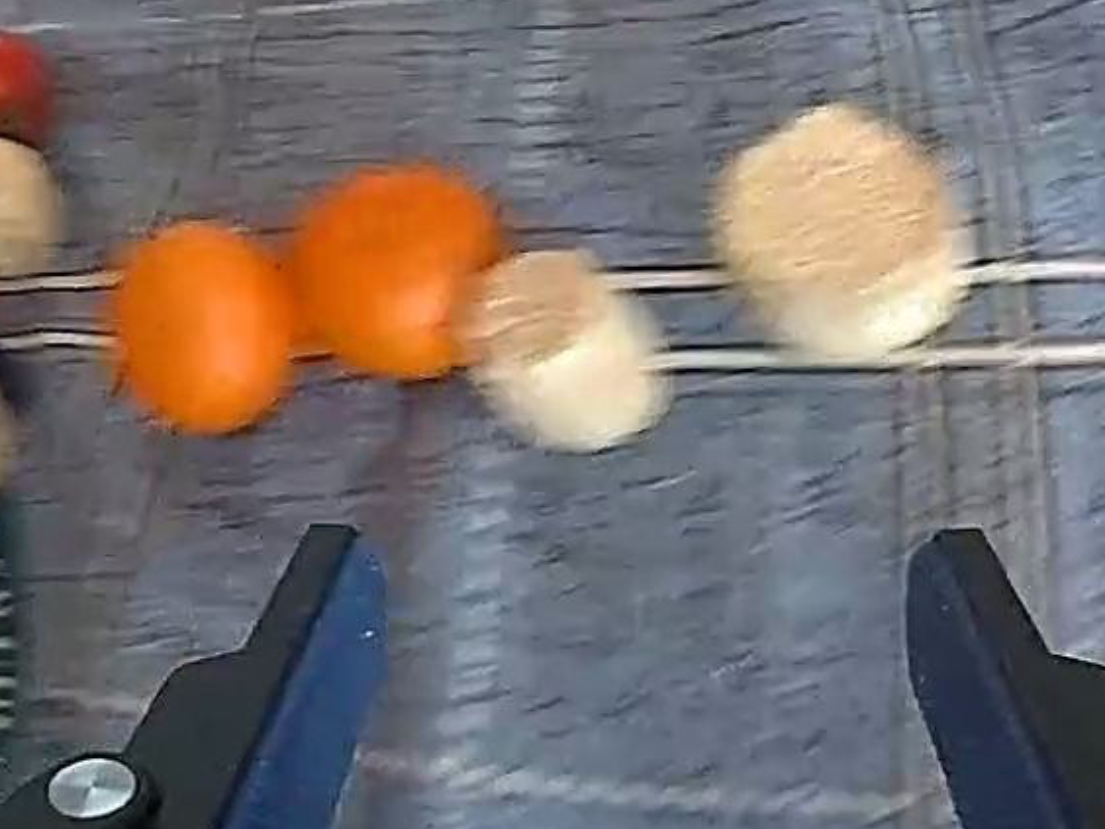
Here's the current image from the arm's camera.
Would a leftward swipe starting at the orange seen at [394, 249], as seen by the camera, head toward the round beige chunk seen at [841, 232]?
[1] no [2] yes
[1]
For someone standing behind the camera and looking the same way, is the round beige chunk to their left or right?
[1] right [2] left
[1]
